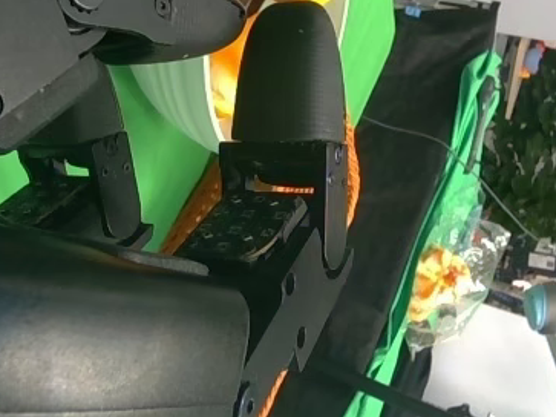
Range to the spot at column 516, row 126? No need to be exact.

Close to 3.8 meters.

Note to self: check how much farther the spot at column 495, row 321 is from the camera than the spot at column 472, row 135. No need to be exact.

The spot at column 495, row 321 sits 0.8 meters further back.

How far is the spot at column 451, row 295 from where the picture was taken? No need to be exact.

The spot at column 451, row 295 sits about 1.1 meters away.

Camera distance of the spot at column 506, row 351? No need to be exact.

Its depth is about 1.9 meters.

